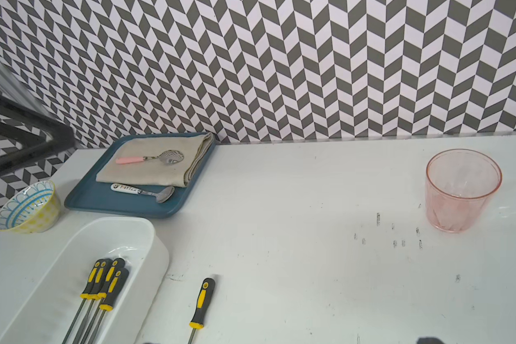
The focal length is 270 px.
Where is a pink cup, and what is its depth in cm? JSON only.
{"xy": [462, 173], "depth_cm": 34.2}
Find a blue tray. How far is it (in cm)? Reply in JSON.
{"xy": [93, 197], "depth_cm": 59.0}
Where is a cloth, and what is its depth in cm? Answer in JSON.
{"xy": [150, 172], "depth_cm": 56.7}
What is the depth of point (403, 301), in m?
0.323
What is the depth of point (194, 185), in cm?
54.1
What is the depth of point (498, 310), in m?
0.295
